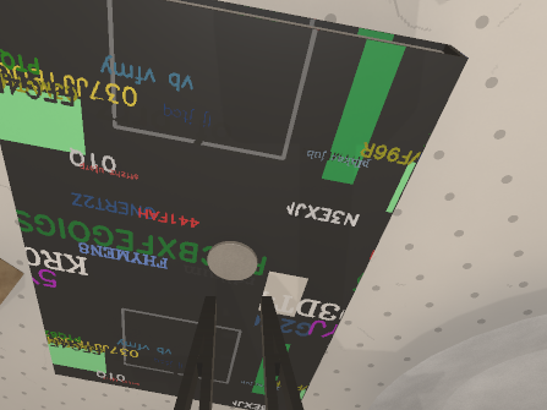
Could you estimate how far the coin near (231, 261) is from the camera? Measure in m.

~0.163 m

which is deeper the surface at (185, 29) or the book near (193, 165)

the book near (193, 165)

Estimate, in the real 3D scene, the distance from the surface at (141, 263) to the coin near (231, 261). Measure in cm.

~4.2 cm

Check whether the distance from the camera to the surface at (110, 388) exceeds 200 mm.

yes

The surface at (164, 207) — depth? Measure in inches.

~5.9 in

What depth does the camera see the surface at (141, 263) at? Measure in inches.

~6.6 in

